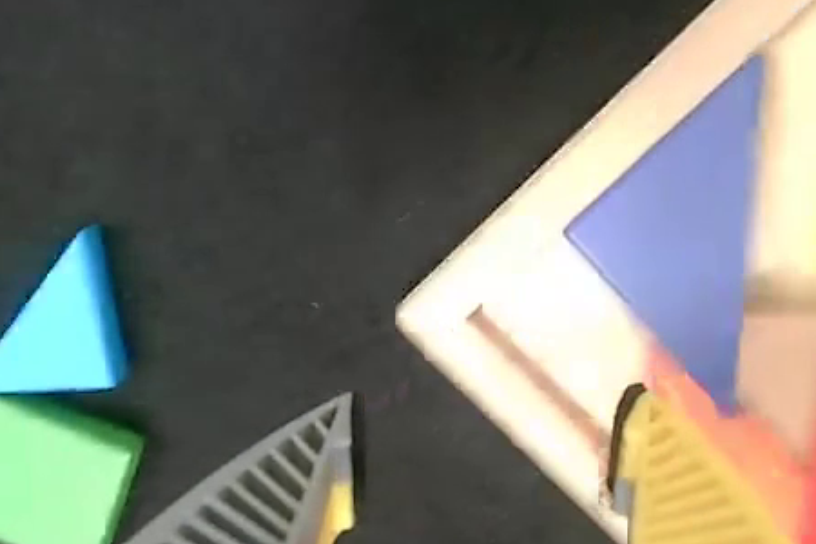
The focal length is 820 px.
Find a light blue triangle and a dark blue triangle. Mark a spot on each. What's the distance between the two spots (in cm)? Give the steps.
Light blue triangle: at (53, 330), depth ≈ 17.1 cm
Dark blue triangle: at (688, 231), depth ≈ 15.4 cm
Offset across the image ≈ 12.7 cm
Depth offset = 17.1 - 15.4 = 1.7 cm
Distance = √(offset across the image² + depth offset²) = √(12.7² + 1.7²) = 12.8 cm
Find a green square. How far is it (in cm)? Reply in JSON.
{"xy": [49, 483], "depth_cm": 18.2}
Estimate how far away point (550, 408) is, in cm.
16.8
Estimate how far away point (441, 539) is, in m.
0.19
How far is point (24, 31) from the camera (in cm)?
15.8
